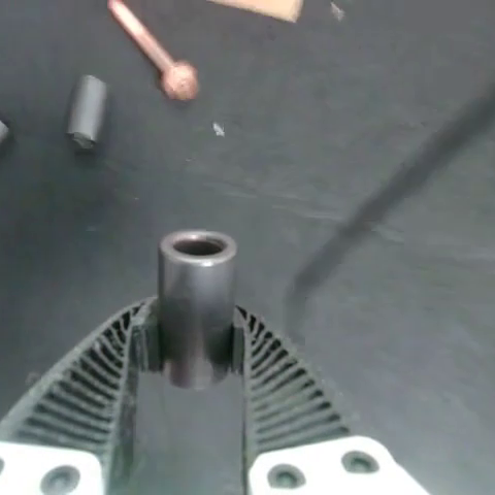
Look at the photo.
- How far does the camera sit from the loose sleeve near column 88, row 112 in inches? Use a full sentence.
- The depth at the loose sleeve near column 88, row 112 is 10.2 inches.
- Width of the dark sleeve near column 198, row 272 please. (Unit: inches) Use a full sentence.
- The real-world width of the dark sleeve near column 198, row 272 is close to 0.7 inches.
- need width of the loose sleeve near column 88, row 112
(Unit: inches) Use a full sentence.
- The loose sleeve near column 88, row 112 has a width of 0.7 inches.
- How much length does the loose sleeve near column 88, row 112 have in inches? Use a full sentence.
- The object referred to as the loose sleeve near column 88, row 112 is roughly 1.6 inches long.
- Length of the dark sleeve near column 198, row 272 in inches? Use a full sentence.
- Taking its longest dimension, the dark sleeve near column 198, row 272 measures about 1.6 inches.
